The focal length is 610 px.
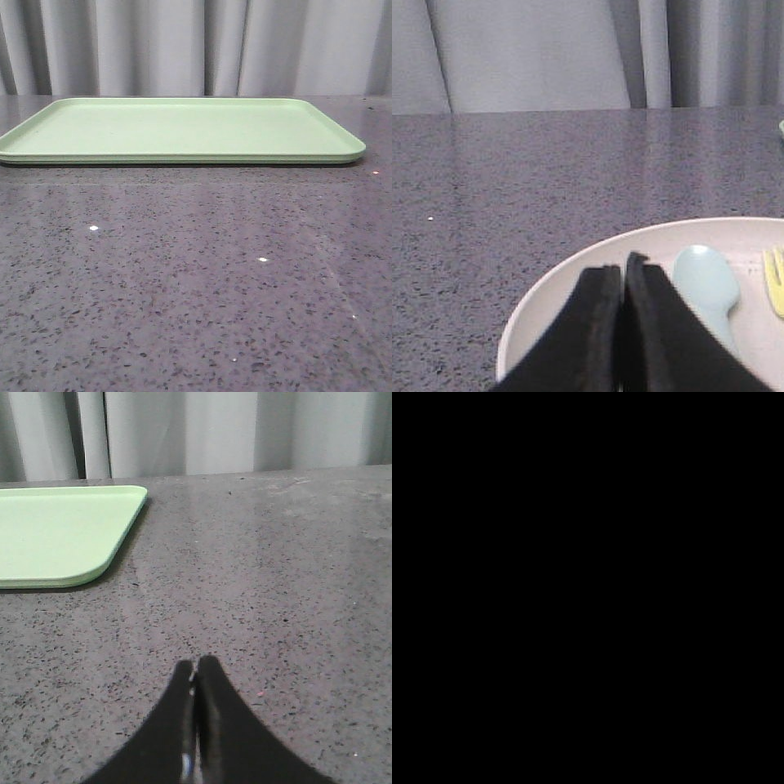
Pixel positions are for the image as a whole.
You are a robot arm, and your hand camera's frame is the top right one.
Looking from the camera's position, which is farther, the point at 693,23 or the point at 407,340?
the point at 693,23

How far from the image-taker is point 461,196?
44.7 cm

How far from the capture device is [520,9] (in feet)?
2.04

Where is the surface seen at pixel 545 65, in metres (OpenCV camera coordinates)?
(-0.046, -0.138, 0.645)

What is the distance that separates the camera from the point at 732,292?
0.29 meters

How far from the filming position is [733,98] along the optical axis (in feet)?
2.19

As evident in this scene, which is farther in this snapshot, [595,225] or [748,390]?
[595,225]

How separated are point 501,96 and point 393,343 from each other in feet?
1.36

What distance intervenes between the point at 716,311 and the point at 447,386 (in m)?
0.12

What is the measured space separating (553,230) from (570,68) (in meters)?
0.30

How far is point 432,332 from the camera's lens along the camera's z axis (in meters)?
0.29

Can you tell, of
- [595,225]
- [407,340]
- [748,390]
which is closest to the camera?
[748,390]

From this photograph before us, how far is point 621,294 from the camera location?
0.11 m

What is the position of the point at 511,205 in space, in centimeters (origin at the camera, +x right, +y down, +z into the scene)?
(-5.3, 0.6, 42.7)

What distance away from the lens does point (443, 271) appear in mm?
345

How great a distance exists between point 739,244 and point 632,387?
0.767 ft

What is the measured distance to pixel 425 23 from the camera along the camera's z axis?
2.073ft
